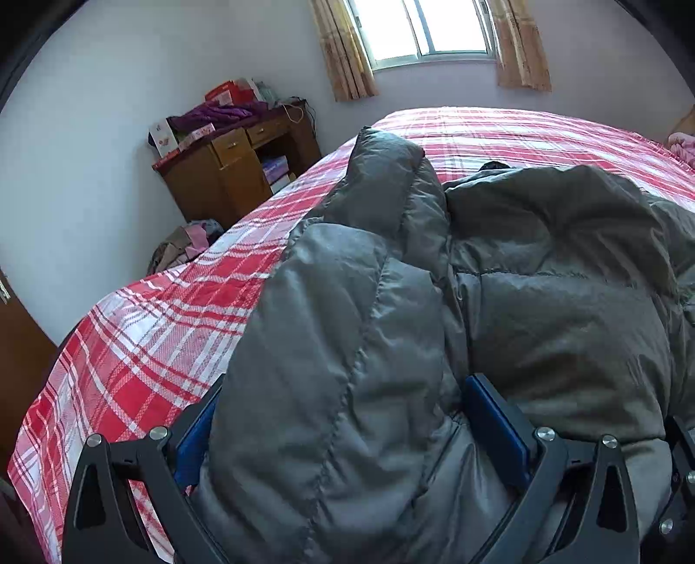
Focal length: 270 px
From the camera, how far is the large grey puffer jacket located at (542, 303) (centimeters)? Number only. 9.1
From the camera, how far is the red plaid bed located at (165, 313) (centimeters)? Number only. 23.1
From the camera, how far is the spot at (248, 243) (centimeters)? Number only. 28.7
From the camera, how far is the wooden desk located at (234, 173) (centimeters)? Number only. 124.5
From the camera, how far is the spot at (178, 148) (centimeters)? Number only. 106.1
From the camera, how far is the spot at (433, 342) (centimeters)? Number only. 9.0
